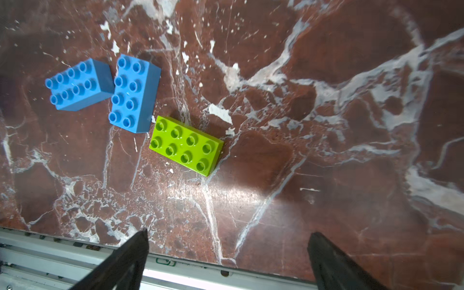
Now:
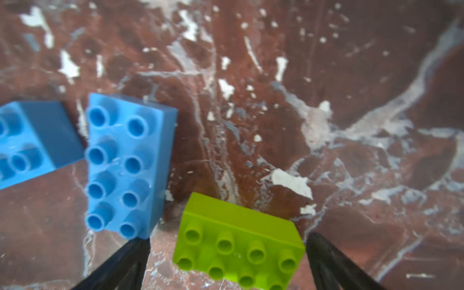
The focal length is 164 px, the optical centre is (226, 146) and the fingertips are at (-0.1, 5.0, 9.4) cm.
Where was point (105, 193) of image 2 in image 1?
[119, 102]
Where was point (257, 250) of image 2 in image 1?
[190, 137]
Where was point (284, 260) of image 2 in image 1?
[204, 145]
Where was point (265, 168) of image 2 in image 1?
[205, 103]
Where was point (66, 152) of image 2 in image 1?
[107, 89]
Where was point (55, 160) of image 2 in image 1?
[101, 88]
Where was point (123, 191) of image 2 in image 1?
[127, 100]
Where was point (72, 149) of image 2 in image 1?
[110, 88]
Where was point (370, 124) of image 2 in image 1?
[261, 76]
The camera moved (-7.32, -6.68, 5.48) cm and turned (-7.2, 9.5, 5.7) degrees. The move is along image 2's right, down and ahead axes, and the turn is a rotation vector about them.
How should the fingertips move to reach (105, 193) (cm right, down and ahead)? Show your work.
Match in image 1: (119, 102)
Lens distortion: small
With the camera's turn undone = (119, 102) rotated by (7.2, -9.5, -5.7) degrees = (63, 85)
Disparity in y = 85 − 193 = -108 px
Pixels from centre = 85 − 146 = -61 px
Depth = (focal length × move down − pixels from centre × move ahead) / disparity = (164 × (-6.68) − (-61) × 5.48) / (-108) = (-1095.52 − (-334.28)) / (-108) = -761.24 / (-108) = 7.0 cm
Right of the camera = (x − centre x) × depth / focal length = (105 − 226) × 7.0 / 164 = -5.2 cm
Down from the camera = (y − centre y) × depth / focal length = (193 − 146) × 7.0 / 164 = 2.0 cm
Offset = (right, down, depth) − fingertips = (-5.2, 2.0, 7.0) − (-0.1, 5.0, 9.4) = (-5.1, -3.0, -2.4) cm
Between the fingers? no
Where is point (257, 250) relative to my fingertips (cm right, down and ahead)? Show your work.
Match in image 1: (190, 137)
Lens distortion: small
With the camera's turn undone = (190, 137) rotated by (7.2, -9.5, -5.7) degrees = (158, 120)
Disparity in y = 120 − 250 = -130 px
Pixels from centre = 120 − 146 = -26 px
Depth = (focal length × move down − pixels from centre × move ahead) / disparity = (164 × (-6.68) − (-26) × 5.48) / (-130) = (-1095.52 − (-142.48)) / (-130) = -953.04 / (-130) = 7.3 cm
Right of the camera ≈ 1.4 cm
Down from the camera ≈ 4.4 cm
Offset = (right, down, depth) − fingertips = (1.4, 4.4, 7.3) − (-0.1, 5.0, 9.4) = (1.5, -0.6, -2.1) cm
Between the fingers? maybe
